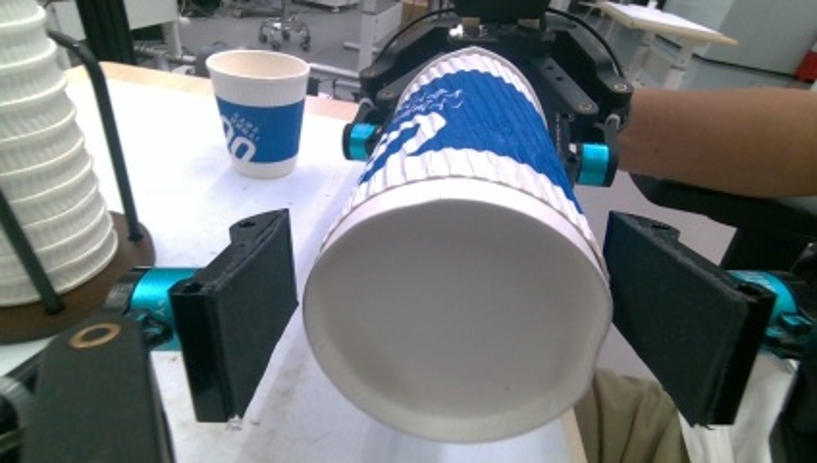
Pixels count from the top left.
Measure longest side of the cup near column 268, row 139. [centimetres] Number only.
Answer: 10.9
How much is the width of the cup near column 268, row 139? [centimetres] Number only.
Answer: 6.3
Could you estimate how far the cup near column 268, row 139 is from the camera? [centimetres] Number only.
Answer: 34.5
